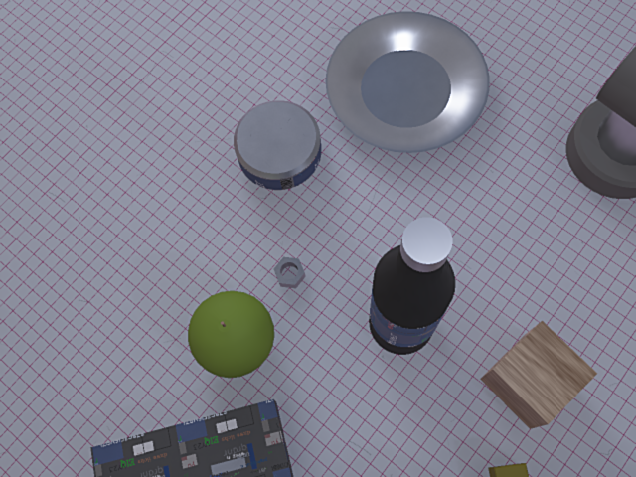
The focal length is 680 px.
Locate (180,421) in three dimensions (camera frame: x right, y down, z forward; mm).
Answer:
(-123, 164, 604)

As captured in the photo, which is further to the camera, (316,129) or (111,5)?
(111,5)

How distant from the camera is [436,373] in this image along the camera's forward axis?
1.992 feet

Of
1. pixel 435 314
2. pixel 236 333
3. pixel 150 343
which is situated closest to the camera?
pixel 435 314

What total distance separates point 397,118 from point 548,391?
0.303 meters

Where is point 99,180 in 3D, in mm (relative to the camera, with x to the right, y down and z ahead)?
(-221, -59, 687)

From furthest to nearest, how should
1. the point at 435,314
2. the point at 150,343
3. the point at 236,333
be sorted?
the point at 150,343
the point at 236,333
the point at 435,314

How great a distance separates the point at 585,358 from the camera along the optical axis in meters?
0.605

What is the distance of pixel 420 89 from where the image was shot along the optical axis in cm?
69.9

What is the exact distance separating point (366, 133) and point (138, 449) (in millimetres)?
360

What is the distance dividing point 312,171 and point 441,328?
19.6 centimetres

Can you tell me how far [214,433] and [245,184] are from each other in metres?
0.243

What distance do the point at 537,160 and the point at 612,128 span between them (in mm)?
83

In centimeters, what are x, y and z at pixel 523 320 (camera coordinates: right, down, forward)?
(18.8, 7.5, 61.9)

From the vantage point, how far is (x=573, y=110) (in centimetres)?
68.7

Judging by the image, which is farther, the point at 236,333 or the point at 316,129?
the point at 316,129

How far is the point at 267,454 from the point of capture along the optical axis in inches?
22.34

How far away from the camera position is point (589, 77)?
2.292 feet

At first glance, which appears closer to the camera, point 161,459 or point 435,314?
point 435,314

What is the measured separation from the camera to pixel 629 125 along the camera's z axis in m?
0.579

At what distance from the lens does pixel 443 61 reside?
0.707 meters

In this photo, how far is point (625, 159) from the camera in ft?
2.029
